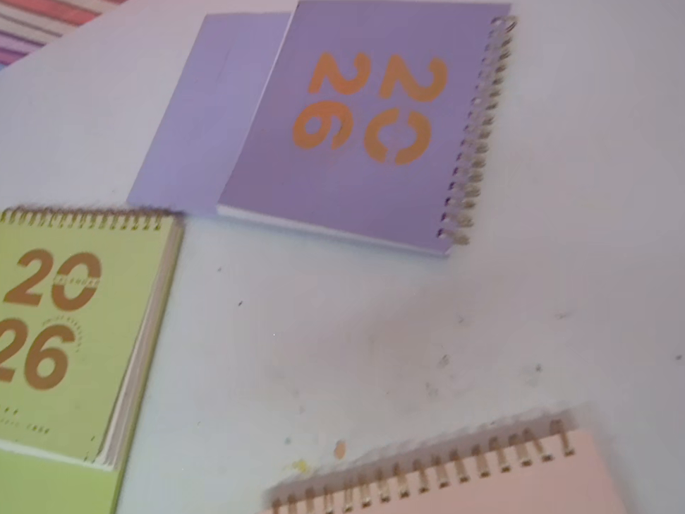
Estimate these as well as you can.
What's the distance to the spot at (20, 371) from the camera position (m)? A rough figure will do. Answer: 0.27 m
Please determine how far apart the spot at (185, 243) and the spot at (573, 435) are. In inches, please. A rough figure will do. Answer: 9 in
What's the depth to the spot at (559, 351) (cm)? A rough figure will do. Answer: 22 cm
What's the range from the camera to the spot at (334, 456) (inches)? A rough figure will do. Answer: 9 in
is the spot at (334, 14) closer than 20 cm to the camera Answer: No
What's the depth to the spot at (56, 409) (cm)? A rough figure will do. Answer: 25 cm
